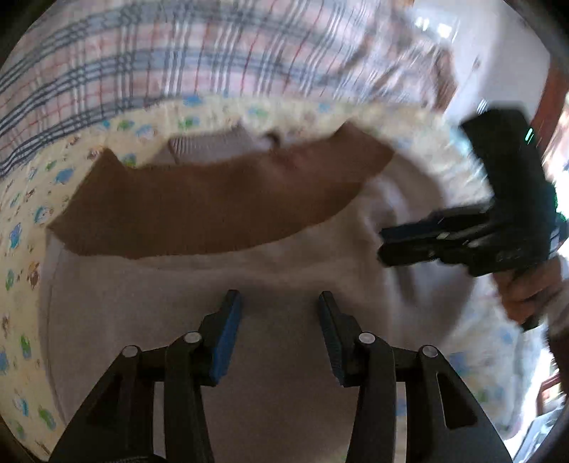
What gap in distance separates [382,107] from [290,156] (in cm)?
34.4

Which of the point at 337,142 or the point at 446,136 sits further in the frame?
the point at 446,136

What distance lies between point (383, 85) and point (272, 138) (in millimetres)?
355

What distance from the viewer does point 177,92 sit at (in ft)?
0.813

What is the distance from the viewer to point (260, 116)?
0.280 meters

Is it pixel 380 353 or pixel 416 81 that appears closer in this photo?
pixel 380 353

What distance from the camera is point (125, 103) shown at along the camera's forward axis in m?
0.217

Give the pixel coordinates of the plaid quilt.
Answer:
(178, 53)

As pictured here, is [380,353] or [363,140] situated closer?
[380,353]

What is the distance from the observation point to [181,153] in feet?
0.638

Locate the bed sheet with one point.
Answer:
(21,221)

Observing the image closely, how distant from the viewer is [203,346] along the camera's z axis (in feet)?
0.253

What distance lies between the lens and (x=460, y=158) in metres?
0.414

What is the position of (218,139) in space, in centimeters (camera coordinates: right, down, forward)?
(-7.0, -11.4, 22.5)

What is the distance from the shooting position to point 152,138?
0.699ft

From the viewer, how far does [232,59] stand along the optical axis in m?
0.247

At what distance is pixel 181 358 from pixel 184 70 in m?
0.348

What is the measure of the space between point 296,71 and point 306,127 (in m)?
0.119

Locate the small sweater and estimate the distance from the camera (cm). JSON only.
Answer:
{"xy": [221, 285], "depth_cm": 13.6}

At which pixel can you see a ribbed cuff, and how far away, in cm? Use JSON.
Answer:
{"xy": [210, 146], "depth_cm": 21.6}

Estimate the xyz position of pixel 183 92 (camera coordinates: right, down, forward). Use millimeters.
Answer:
(-145, -220, 252)
